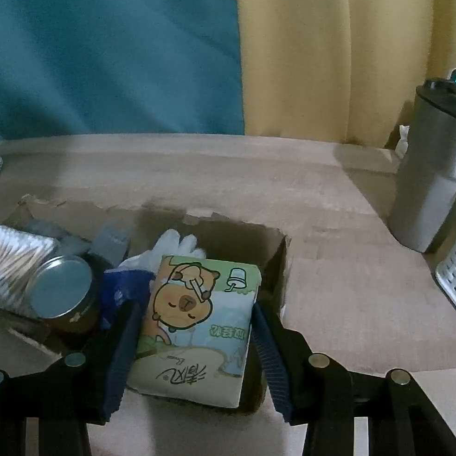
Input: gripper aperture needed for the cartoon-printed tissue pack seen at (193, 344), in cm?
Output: About 4.3 centimeters across.
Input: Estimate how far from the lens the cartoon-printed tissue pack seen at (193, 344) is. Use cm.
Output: Close to 10.5 centimeters.
